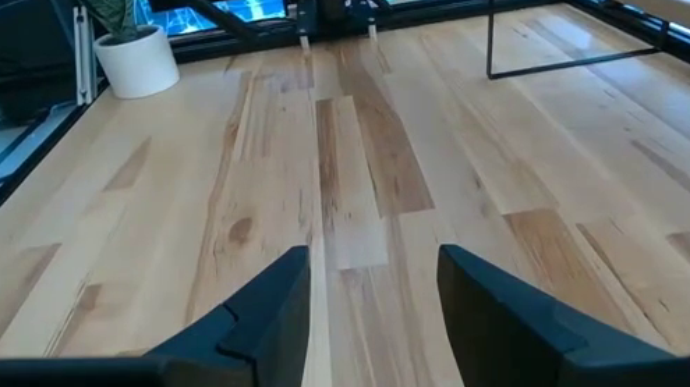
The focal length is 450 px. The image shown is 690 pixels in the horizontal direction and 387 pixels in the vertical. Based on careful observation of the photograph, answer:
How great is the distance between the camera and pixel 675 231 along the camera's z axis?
0.296 m

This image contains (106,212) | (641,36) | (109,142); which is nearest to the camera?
(106,212)

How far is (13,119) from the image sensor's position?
2.024 feet

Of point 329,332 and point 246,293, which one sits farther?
point 329,332

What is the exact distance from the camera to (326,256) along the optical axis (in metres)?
0.320

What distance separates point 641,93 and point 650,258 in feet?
0.778

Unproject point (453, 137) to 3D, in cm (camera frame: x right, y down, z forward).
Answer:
(10.3, -5.3, 42.7)

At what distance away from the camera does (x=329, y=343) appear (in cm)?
26.2

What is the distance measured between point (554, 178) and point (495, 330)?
1.032 feet

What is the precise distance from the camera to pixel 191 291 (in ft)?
1.013

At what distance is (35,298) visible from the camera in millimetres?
322

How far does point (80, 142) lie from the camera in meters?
0.525

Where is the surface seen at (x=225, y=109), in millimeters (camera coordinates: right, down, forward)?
(-146, -103, 547)

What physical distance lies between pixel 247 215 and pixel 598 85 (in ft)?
1.253

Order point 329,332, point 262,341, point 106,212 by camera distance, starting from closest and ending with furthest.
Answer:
point 262,341 → point 329,332 → point 106,212

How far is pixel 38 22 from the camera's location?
0.753 meters

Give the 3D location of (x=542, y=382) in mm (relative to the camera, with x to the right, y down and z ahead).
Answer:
(28, 27, 64)

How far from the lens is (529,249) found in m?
0.300

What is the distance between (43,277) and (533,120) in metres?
0.441

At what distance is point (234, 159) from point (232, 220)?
0.100m

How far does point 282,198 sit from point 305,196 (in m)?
0.021

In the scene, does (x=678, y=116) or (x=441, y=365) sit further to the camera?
(x=678, y=116)

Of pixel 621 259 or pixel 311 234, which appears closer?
pixel 621 259
